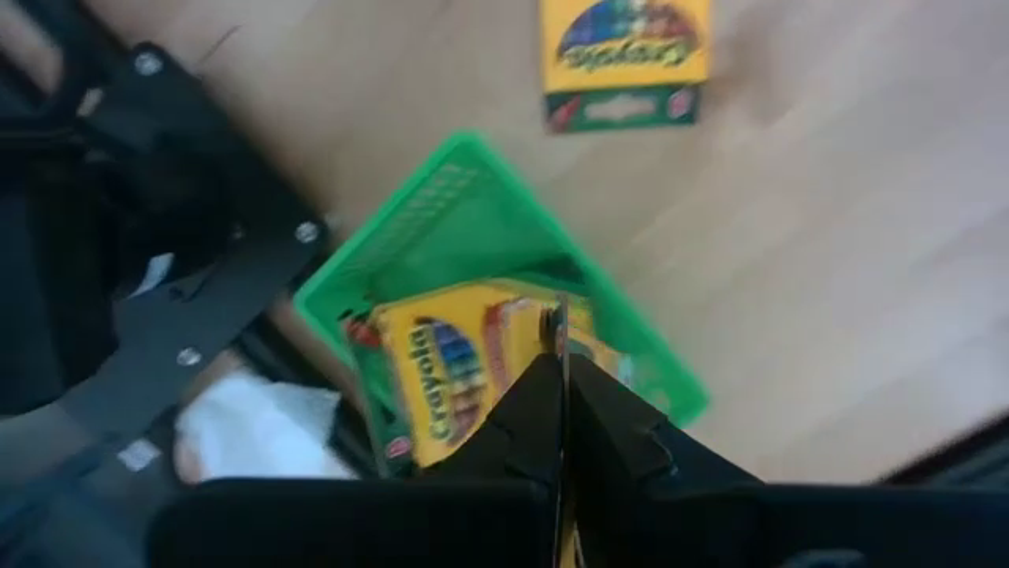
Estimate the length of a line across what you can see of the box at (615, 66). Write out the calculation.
Actual size ≈ 7.2 cm
Edges: (543, 66), (708, 66)
Size in pixels = 708 - 543 = 165 px
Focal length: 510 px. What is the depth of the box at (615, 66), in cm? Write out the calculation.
Distance = focal length × actual size / size in pixels = 510 × 7.2 / 165 = 22.3 cm
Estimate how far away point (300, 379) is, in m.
0.288
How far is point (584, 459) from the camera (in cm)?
8.2
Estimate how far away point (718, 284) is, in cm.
25.6
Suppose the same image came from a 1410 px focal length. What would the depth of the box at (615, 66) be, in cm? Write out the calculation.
Distance = focal length × actual size / size in pixels = 1410 × 7.2 / 165 = 61.5 cm
